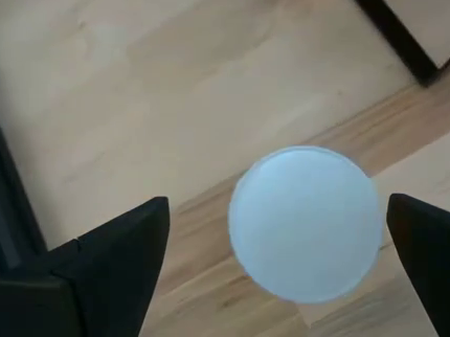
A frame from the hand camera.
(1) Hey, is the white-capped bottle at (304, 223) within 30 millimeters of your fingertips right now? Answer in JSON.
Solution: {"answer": true}
